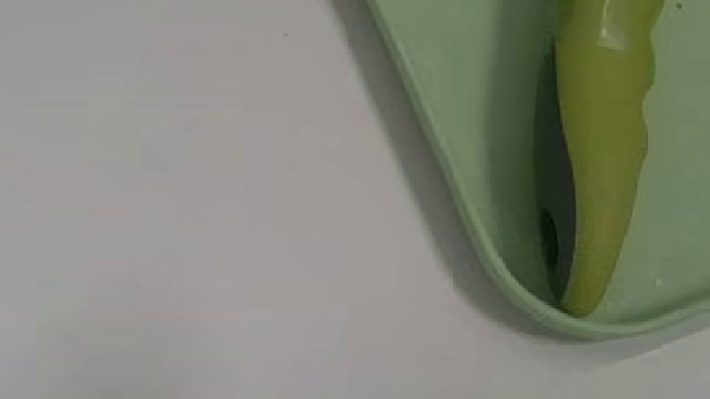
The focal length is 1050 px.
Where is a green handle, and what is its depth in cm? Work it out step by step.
Location: (603, 64)
Opposite edges: (540, 90), (644, 101)
Span in the image = sqrt((644 - 540)^2 + (101 - 90)^2) = 105 px
Physical span ≈ 2.6 cm
Depth = focal length * physical span / span in the image = 1050 * 2.6 / 105 = 26.0 cm
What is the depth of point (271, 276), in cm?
28.1
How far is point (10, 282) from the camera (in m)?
0.28
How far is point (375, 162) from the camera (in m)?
0.29
